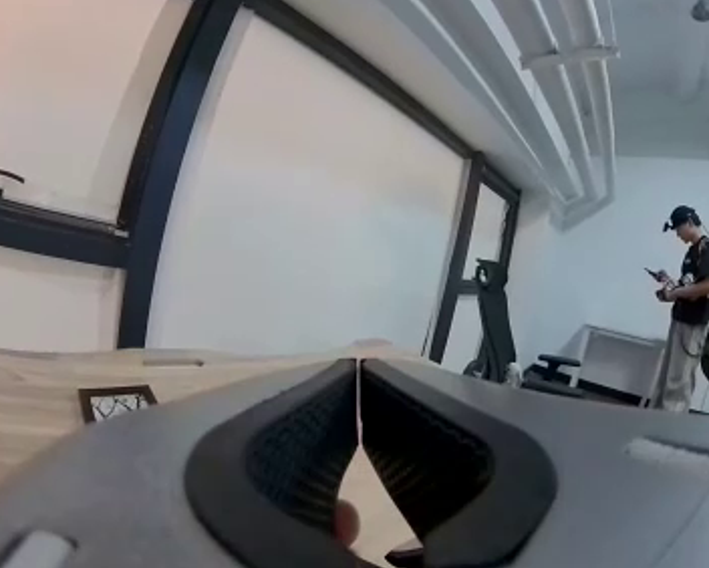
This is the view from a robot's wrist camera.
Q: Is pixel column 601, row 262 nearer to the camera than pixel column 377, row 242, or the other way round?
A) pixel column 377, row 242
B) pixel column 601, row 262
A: A) pixel column 377, row 242
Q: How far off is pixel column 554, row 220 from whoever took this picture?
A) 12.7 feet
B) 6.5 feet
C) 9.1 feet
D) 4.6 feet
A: C) 9.1 feet
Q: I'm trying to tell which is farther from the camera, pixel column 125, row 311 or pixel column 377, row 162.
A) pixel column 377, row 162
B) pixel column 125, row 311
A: A) pixel column 377, row 162
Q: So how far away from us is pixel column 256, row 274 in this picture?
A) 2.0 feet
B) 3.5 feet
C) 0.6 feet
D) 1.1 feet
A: B) 3.5 feet
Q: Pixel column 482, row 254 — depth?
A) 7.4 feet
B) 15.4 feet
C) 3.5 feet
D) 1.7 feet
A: A) 7.4 feet
